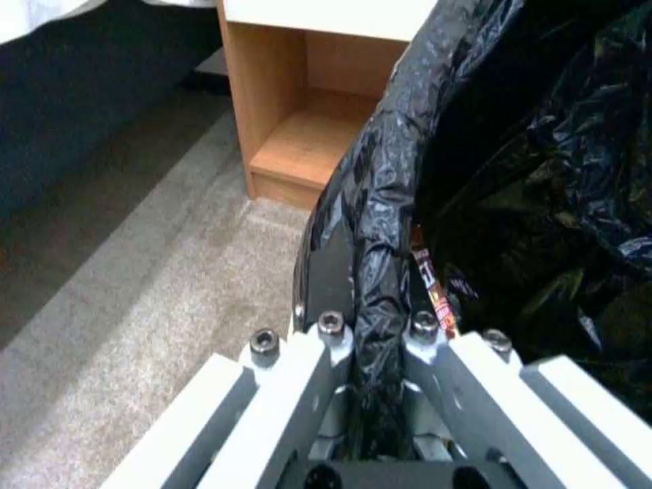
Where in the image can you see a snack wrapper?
(432, 284)

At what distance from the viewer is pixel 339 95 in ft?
2.73

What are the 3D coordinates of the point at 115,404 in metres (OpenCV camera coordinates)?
(-0.294, 0.169, 0.460)

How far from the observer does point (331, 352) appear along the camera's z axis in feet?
0.30

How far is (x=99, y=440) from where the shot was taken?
433mm

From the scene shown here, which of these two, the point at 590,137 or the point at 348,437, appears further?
the point at 590,137

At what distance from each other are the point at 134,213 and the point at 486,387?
2.515 ft

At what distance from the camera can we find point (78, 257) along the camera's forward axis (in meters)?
0.63

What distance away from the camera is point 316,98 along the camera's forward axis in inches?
32.28

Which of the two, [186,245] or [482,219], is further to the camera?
[186,245]

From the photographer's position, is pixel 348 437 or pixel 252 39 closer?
pixel 348 437

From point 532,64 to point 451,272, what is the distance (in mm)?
99

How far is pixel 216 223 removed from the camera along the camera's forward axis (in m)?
0.67

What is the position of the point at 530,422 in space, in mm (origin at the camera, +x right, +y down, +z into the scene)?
(41, 26, 65)

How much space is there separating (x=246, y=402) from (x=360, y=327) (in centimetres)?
3.4

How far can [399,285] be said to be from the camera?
0.10 m

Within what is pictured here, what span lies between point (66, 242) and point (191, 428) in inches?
30.01

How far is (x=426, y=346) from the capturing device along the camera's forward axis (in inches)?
3.74
